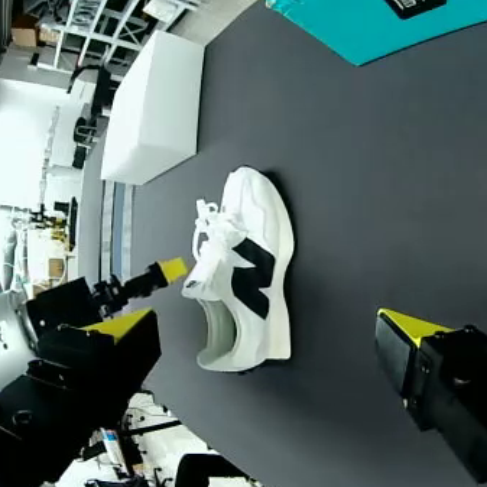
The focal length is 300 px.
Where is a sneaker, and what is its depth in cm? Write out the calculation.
Location: (236, 281)
Edge pixels: (193, 267), (284, 271)
Span in the image = sqrt((284 - 193)**2 + (271 - 267)**2) = 91 px
Physical span ~ 12.0 cm
Depth = focal length * physical span / span in the image = 300 * 12.0 / 91 = 39.6 cm
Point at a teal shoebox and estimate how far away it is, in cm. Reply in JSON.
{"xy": [354, 0], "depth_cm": 23.8}
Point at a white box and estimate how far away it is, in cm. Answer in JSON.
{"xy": [152, 130], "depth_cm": 58.2}
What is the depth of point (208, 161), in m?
0.609
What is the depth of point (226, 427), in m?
0.486
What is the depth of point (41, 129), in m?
3.484
